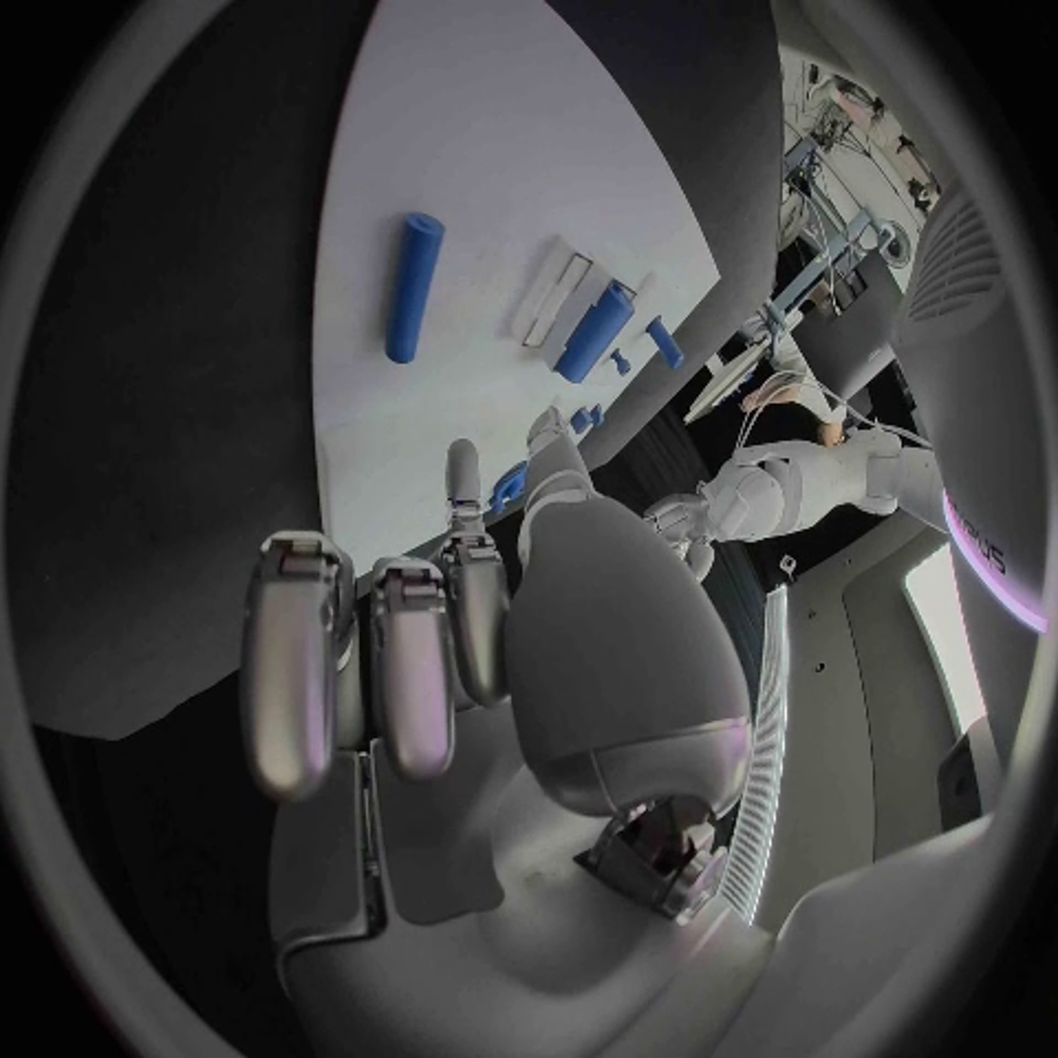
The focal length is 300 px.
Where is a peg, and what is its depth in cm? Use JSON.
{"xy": [415, 289], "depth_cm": 9.3}
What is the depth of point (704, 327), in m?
0.389
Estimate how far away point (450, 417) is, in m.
0.207
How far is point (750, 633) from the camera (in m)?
1.745
